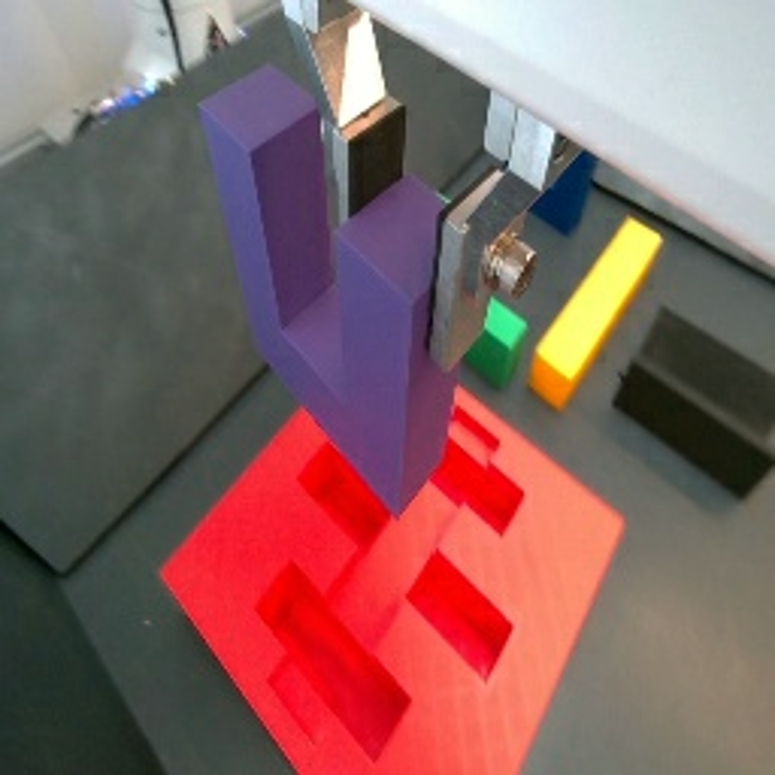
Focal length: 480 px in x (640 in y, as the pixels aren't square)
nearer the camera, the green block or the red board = red board
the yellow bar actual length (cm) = 20.2
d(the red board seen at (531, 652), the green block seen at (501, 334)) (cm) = 21.0
